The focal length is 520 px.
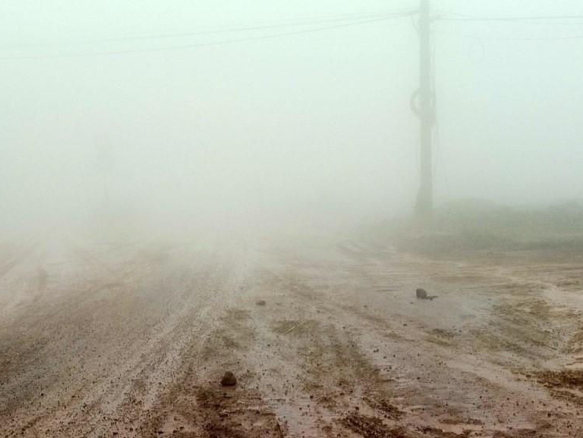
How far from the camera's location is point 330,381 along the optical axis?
570 cm

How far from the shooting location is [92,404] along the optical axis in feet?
17.2

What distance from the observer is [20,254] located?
17.4 m

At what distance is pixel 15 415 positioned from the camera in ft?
16.7

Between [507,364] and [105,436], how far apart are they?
444 centimetres

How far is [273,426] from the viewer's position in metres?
4.68

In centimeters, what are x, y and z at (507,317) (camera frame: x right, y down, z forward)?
(334, 153, 804)

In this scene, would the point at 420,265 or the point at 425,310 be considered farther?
the point at 420,265

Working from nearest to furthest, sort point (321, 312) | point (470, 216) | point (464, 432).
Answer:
point (464, 432) < point (321, 312) < point (470, 216)

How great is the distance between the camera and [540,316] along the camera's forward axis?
8.06m

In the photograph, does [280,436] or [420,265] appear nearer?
[280,436]

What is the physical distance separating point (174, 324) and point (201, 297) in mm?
1885

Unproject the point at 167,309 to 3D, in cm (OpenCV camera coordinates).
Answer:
(-220, 159, 913)

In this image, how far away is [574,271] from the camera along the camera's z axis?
11.3 meters

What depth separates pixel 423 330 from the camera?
24.5ft

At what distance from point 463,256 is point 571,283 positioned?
176 inches

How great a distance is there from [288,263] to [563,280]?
6.64m

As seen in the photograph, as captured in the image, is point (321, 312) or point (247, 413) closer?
point (247, 413)

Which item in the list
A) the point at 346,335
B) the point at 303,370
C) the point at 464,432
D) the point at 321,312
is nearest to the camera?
the point at 464,432

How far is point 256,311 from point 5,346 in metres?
3.78

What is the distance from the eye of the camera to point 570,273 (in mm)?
11100

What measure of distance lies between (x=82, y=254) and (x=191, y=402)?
1309 centimetres

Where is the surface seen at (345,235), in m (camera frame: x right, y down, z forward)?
(2.19, 0.70, 21.25)
